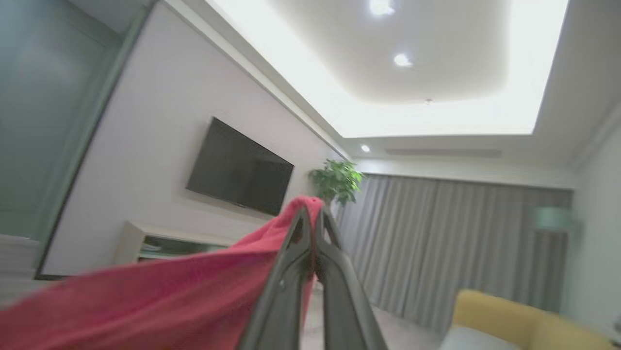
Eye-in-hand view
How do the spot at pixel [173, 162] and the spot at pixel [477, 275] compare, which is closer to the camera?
spot at pixel [173, 162]

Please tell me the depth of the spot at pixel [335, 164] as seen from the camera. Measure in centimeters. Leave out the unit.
339

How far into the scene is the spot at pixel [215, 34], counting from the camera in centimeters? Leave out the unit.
214

